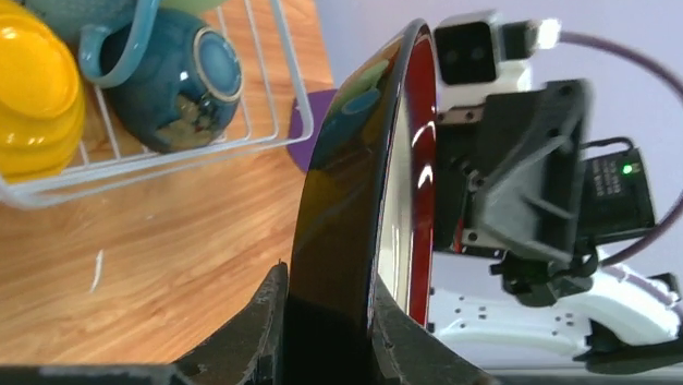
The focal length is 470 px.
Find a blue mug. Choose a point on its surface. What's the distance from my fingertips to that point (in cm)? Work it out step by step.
Where the fingertips would meet: pixel (326, 275), depth ≈ 14.9 cm
Blue mug: pixel (177, 99), depth ≈ 35.3 cm
Ahead = object depth - fingertip depth = 35.3 - 14.9 = 20.4 cm
Right of the fingertips ≈ -11.4 cm
Down from the fingertips ≈ -10.7 cm
Straight-line distance = √(ahead² + right² + down²) = √(20.4² + (-11.4)² + (-10.7)²) = 25.7 cm
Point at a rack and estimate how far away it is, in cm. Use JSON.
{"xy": [112, 165], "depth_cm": 37.5}
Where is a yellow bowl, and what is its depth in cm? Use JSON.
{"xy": [12, 56], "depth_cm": 24.6}
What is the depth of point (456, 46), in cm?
30.8
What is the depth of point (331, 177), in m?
0.11
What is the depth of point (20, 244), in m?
0.31
